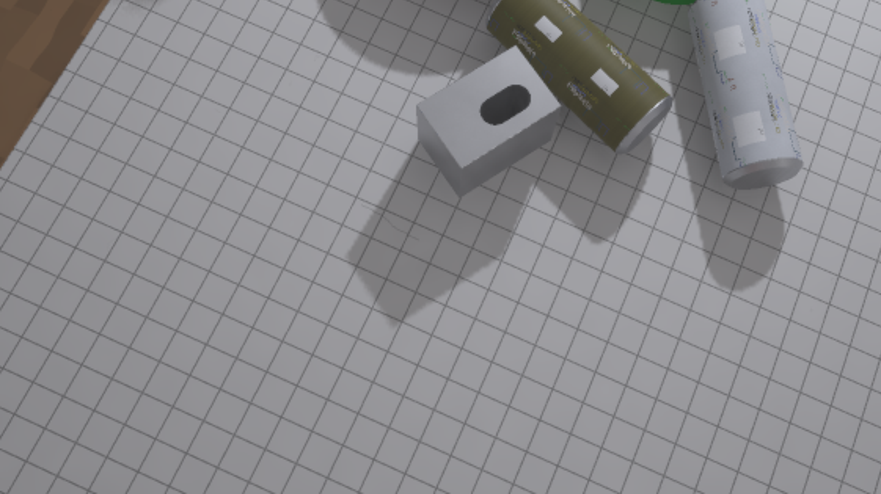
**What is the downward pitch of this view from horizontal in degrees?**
About 75 deg

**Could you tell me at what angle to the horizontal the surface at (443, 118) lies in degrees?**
About 0 deg

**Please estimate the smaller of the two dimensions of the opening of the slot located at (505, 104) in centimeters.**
About 1.9 cm

